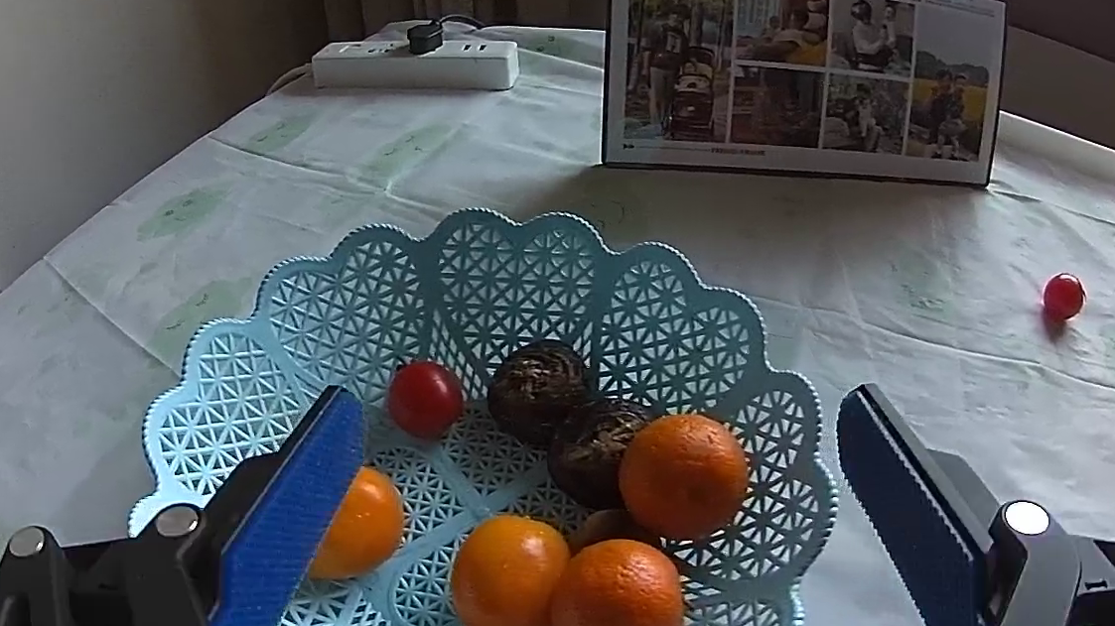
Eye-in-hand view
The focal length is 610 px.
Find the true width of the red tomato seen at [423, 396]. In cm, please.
3 cm
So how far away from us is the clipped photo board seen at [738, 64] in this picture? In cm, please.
38 cm
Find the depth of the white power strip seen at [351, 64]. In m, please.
0.50 m
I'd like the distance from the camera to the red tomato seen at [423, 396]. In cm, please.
21 cm
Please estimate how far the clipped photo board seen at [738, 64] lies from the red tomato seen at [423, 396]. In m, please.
0.28 m
